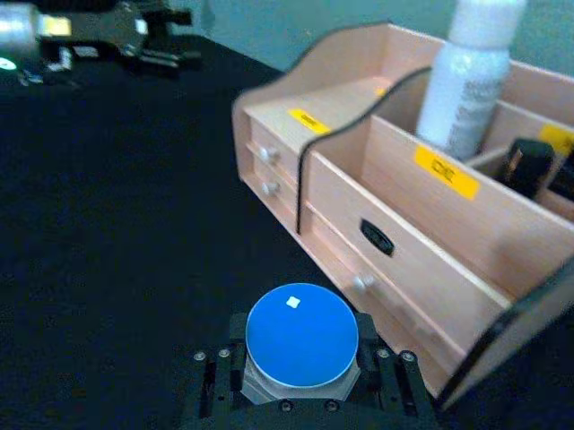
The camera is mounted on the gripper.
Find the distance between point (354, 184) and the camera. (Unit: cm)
22.8

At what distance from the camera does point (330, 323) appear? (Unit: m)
0.150

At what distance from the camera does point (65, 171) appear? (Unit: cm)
40.3

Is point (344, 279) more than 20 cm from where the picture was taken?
yes

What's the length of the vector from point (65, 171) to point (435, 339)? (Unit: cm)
41.2

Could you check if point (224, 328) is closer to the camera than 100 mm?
no

